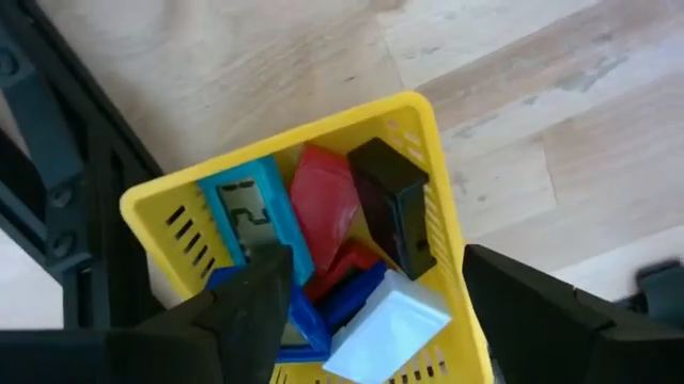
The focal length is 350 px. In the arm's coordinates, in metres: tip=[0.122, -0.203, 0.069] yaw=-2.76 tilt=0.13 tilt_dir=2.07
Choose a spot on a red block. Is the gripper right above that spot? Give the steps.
Red block: at (321, 208)
Where the gripper would land: (368, 200)
Offset right in the image ≈ -0.021 m
Offset up in the image ≈ -0.011 m
Image right, in the arm's axes = (cos(yaw), sin(yaw)) = (cos(-2.76), sin(-2.76)) = (-0.928, -0.372)
Image up, in the arm's axes = (-sin(yaw), cos(yaw)) = (0.372, -0.928)
Move = offset right × image right + offset up × image up = -0.021 × (-0.928, -0.372) + (-0.011) × (0.372, -0.928) = (0.015, 0.018) m
Goal = tip + move = (0.122, -0.203) + (0.015, 0.018) = (0.137, -0.185) m
Length of the move = √(0.015² + 0.018²) = 0.023 m
Lined up (within 0.02 m)? 0.023 ≥ 0.02, so no
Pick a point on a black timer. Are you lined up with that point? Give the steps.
Black timer: at (390, 203)
Where the gripper would land: (368, 200)
Offset right in the image ≈ 0.007 m
Offset up in the image ≈ 0.006 m
Image right, in the arm's axes = (cos(yaw), sin(yaw)) = (cos(-2.76), sin(-2.76)) = (-0.928, -0.372)
Image up, in the arm's axes = (-sin(yaw), cos(yaw)) = (0.372, -0.928)
Move = offset right × image right + offset up × image up = 0.007 × (-0.928, -0.372) + 0.006 × (0.372, -0.928) = (-0.004, -0.008) m
Goal = tip + move = (0.122, -0.203) + (-0.004, -0.008) = (0.118, -0.211) m
Length of the move = √((-0.004)² + (-0.008)²) = 0.009 m
Lined up (within 0.02 m)? 0.009 < 0.02, so yes
